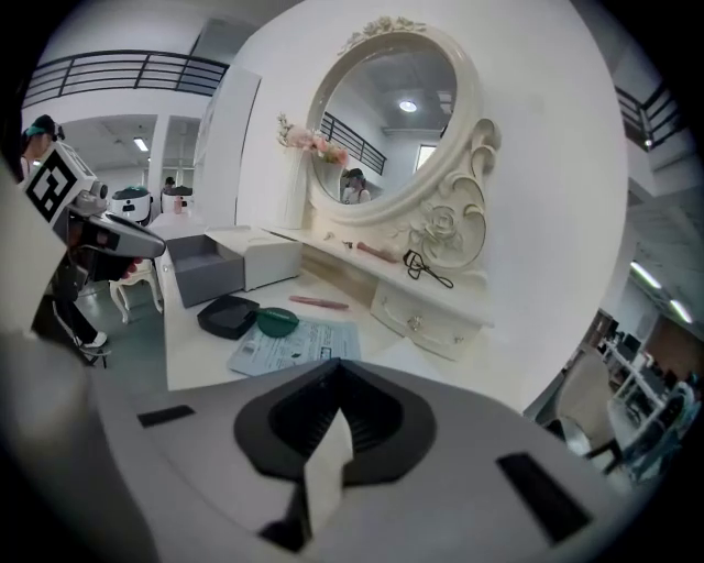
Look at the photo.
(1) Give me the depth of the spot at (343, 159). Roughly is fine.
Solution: 473 millimetres
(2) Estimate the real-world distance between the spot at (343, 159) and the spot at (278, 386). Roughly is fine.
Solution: 603 millimetres
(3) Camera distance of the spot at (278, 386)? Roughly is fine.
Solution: 69 millimetres
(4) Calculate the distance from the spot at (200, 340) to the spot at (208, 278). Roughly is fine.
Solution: 98 millimetres
